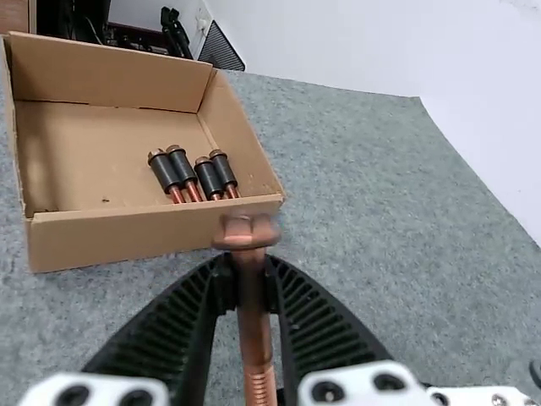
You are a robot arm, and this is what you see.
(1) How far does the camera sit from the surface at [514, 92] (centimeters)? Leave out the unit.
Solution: 57.0
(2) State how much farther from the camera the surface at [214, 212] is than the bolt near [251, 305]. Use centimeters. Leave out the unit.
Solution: 17.4
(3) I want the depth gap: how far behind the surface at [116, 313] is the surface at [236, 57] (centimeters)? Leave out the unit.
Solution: 80.0
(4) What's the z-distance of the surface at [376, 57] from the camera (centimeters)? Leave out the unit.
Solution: 74.9
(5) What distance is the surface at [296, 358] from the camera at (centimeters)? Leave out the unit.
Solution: 8.6
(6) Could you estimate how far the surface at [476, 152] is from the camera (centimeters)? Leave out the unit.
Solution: 62.6
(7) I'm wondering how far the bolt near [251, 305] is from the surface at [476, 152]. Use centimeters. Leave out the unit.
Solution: 62.4
